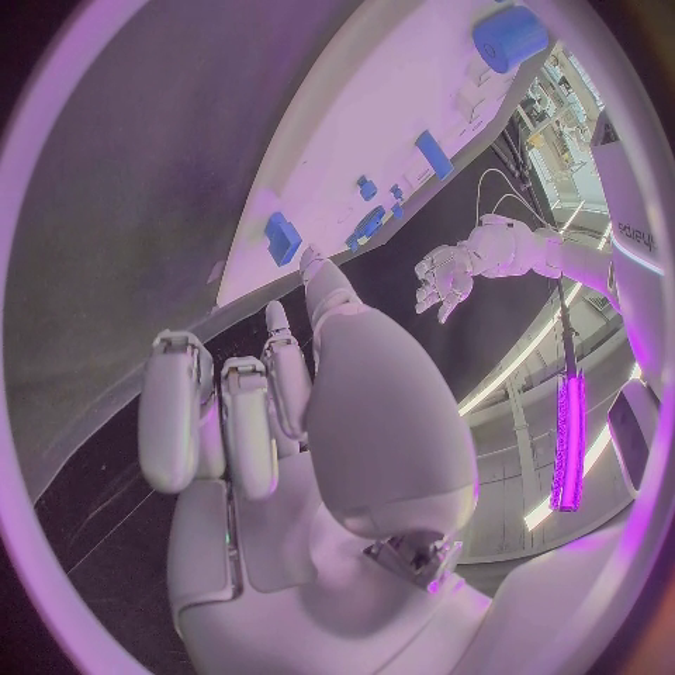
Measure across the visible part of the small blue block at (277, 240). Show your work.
Physical size: about 2.1 cm
Edge pixels: (268, 247), (294, 229)
Apparent size = sqrt((294 - 268)^2 + (247 - 229)^2) = 32 px
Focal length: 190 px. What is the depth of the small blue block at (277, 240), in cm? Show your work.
Distance = focal length * physical size / apparent size = 190 * 2.1 / 32 = 12.5 cm
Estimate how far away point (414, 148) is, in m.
0.134
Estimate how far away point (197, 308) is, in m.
0.146
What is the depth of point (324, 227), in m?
0.199
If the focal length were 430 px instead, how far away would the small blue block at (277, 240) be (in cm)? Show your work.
Distance = focal length * physical size / apparent size = 430 * 2.1 / 32 = 28.2 cm
